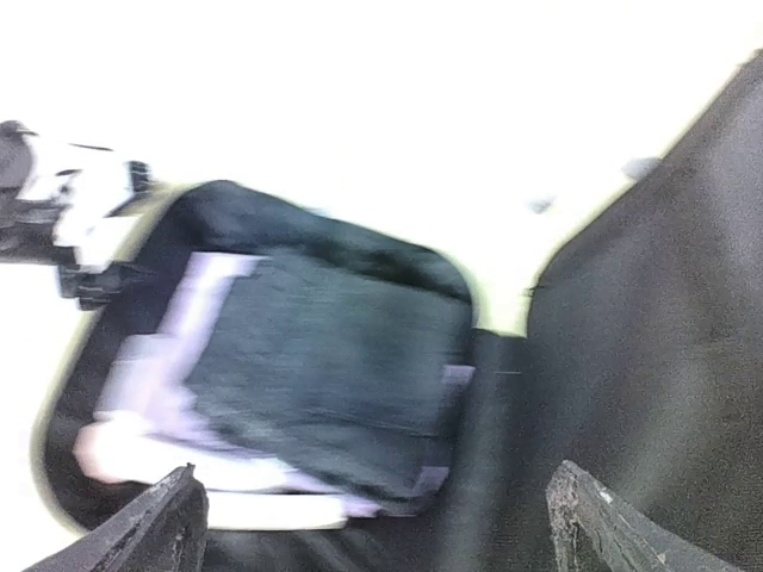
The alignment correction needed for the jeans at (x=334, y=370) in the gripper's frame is 3.6 cm to the left and 14.7 cm down.
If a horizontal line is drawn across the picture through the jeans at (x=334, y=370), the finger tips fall below it.
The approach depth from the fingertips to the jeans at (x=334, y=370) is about 24.3 cm.
